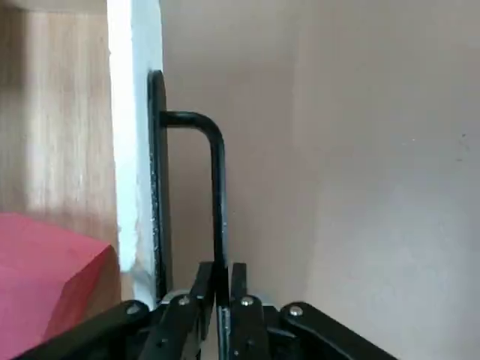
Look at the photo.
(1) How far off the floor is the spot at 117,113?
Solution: It's 14.6 centimeters up.
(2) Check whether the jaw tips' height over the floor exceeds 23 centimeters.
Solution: no
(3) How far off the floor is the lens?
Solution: It's 28.4 centimeters up.
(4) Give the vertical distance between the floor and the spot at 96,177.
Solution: It's 3.7 centimeters up.
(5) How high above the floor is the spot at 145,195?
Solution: It's 13.7 centimeters up.
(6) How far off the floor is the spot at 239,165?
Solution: Its height is 0.0 centimeters.
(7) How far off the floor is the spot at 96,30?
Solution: Its height is 2.5 centimeters.
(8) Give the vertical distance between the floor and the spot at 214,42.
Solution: It's 0.0 centimeters up.
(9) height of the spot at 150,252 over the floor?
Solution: It's 13.8 centimeters up.
